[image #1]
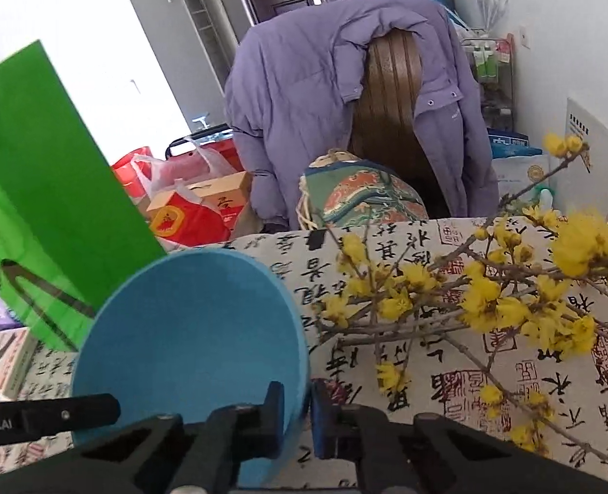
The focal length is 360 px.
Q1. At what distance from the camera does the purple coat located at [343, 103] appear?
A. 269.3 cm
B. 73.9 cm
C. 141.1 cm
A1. B. 73.9 cm

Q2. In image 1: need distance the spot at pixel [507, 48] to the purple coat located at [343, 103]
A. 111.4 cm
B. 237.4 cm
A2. A. 111.4 cm

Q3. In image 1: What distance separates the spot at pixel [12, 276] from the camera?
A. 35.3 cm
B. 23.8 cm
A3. B. 23.8 cm

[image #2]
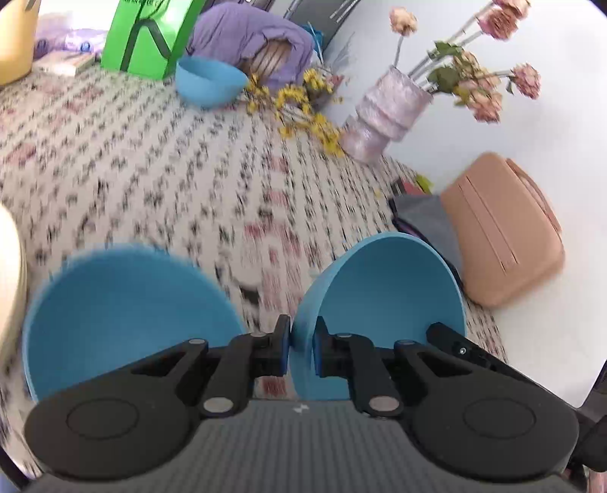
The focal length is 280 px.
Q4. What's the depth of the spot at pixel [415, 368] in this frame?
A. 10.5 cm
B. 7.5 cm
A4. B. 7.5 cm

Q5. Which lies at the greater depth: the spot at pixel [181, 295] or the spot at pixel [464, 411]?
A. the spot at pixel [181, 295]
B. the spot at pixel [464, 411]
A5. A. the spot at pixel [181, 295]

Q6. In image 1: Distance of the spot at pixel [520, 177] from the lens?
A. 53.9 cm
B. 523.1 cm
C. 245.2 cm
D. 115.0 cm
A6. D. 115.0 cm

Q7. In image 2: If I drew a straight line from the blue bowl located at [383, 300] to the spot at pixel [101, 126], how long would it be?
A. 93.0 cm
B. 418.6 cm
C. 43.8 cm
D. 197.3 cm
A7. C. 43.8 cm

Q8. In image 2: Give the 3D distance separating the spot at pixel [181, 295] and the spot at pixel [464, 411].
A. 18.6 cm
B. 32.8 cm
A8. A. 18.6 cm

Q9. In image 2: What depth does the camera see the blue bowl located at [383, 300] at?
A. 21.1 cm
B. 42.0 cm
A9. A. 21.1 cm

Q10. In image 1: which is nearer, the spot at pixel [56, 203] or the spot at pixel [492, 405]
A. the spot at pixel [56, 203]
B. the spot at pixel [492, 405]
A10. B. the spot at pixel [492, 405]

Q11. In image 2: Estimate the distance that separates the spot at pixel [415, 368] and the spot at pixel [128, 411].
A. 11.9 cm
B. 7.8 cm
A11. B. 7.8 cm

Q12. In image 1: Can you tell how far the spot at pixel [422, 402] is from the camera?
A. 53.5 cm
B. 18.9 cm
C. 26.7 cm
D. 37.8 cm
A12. B. 18.9 cm

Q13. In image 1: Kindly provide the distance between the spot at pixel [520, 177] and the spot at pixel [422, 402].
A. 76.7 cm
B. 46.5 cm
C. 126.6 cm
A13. C. 126.6 cm

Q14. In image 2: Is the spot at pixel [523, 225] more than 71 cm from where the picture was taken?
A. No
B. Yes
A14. A. No

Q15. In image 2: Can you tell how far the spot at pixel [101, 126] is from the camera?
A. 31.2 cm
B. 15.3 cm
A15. A. 31.2 cm

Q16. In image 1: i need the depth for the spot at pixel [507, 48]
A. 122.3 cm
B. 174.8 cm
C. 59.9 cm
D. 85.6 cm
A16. A. 122.3 cm

